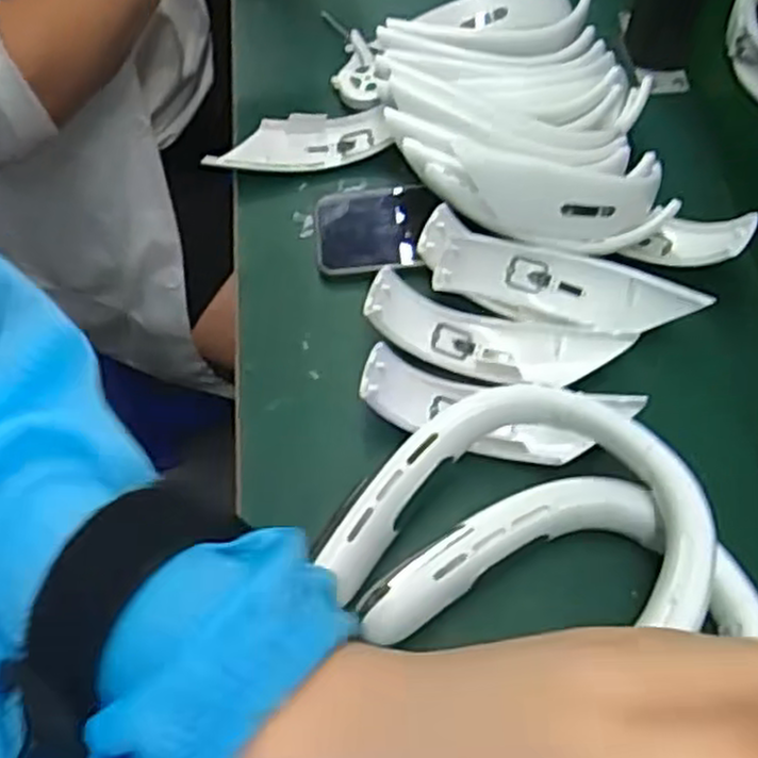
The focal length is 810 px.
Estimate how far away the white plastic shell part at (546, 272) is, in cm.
56.1
